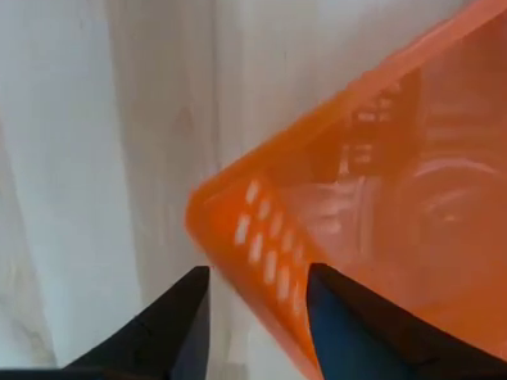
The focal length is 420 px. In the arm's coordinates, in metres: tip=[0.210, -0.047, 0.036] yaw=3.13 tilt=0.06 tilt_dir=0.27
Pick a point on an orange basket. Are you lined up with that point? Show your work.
Orange basket: pixel (438, 185)
Where the gripper would land: (259, 240)
Error right in the picture ≈ 0.060 m
Error up in the picture ≈ 0.015 m
Picture right, in the arm's axes = (cos(yaw), sin(yaw)) = (cos(3.13), sin(3.13)) = (-1.000, 0.012)
Picture up, in the arm's axes = (-sin(yaw), cos(yaw)) = (-0.012, -1.000)
Move = error right × picture right + error up × picture up = 0.060 × (-1.000, 0.012) + 0.015 × (-0.012, -1.000) = (-0.060, -0.014) m
Target = tip + move = (0.210, -0.047) + (-0.060, -0.014) = (0.150, -0.061) m
Distance to move = √((-0.060)² + (-0.014)²) = 0.062 m
Lined up (within 0.02 m)? 0.062 ≥ 0.02, so no
